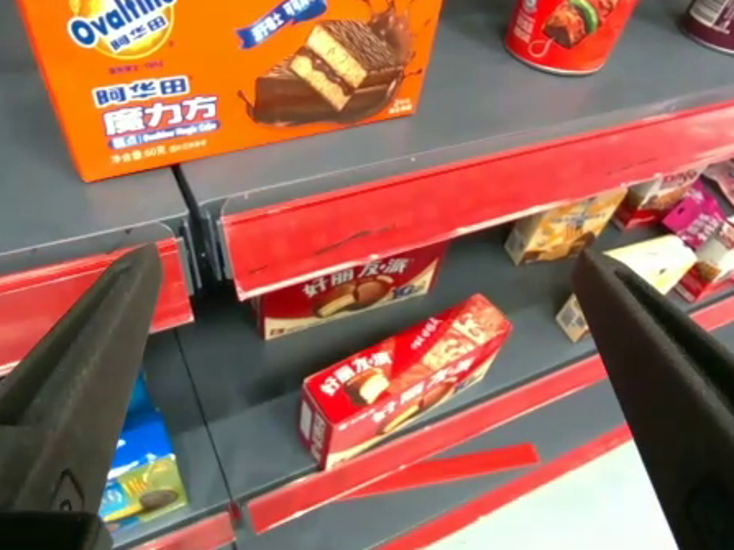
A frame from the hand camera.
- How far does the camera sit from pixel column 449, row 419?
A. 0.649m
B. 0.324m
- A
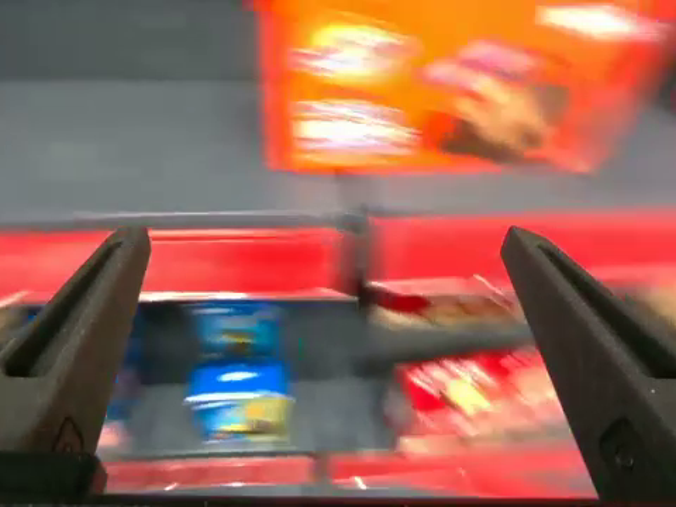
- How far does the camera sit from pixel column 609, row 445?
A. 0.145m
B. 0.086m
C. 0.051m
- B
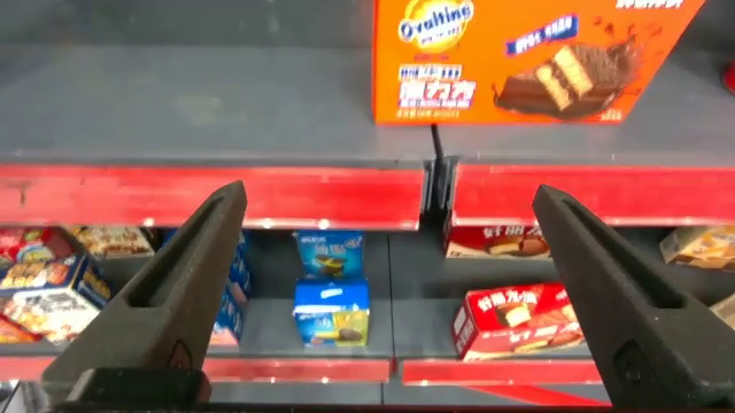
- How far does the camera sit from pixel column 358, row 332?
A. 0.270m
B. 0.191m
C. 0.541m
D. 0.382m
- C
